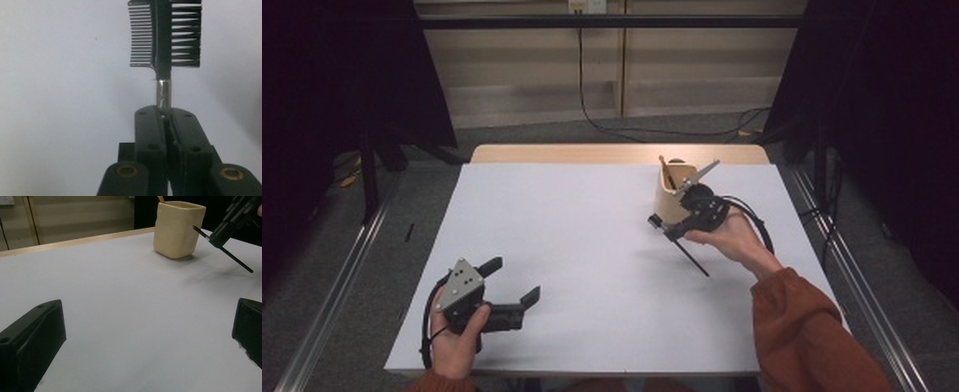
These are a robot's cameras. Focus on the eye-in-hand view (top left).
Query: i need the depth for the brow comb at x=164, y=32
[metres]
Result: 0.086 m.
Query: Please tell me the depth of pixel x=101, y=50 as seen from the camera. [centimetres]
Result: 19.6 cm.
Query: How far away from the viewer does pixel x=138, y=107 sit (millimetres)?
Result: 179 mm.
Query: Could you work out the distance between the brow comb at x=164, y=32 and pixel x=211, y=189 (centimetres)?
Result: 4.9 cm.
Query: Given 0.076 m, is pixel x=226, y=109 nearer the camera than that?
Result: No.
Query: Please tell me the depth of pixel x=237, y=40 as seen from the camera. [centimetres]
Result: 18.2 cm.
